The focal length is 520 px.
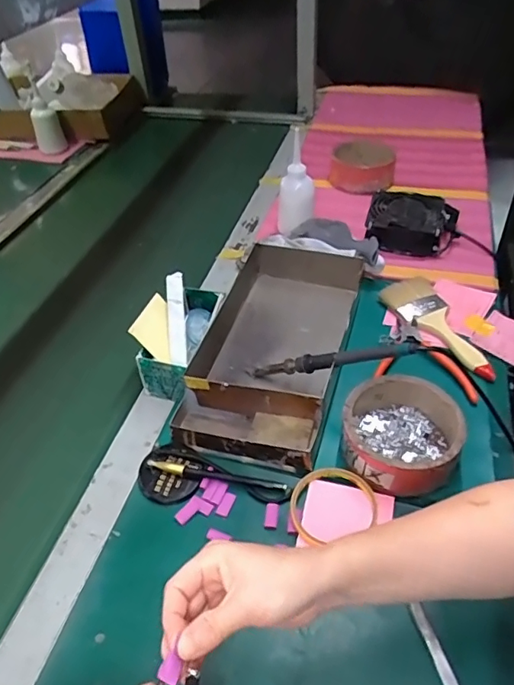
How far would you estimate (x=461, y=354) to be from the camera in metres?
0.66

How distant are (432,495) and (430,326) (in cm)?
24.9

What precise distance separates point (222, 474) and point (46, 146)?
948 millimetres

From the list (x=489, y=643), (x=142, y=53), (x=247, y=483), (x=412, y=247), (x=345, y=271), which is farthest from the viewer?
(x=142, y=53)

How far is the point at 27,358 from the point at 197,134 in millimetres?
789

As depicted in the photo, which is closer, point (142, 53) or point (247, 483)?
point (247, 483)

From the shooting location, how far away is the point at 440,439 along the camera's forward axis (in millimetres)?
574

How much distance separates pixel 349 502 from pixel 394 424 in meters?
0.11

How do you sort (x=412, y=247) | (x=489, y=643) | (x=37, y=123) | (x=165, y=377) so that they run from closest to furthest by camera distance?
(x=489, y=643)
(x=165, y=377)
(x=412, y=247)
(x=37, y=123)

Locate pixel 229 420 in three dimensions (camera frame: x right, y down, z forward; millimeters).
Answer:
(-32, 90, 597)

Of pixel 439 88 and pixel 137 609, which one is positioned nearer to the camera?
pixel 137 609

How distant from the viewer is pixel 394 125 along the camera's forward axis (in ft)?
4.05

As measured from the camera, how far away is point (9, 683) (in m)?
0.43

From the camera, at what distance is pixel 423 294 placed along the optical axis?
2.440 feet

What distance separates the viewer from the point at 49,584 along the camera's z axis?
1.588 ft

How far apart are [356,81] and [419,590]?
4.509 ft

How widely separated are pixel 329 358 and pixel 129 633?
0.34 m

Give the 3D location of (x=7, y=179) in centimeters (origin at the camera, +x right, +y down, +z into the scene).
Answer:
(-60.1, -39.2, 124.5)

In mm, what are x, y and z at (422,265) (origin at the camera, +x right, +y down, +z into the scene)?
(259, -120, 807)

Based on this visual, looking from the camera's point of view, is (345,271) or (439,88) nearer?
(345,271)

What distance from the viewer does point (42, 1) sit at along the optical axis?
0.39 metres

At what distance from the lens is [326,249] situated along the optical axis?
0.74 m

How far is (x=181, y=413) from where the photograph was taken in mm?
607
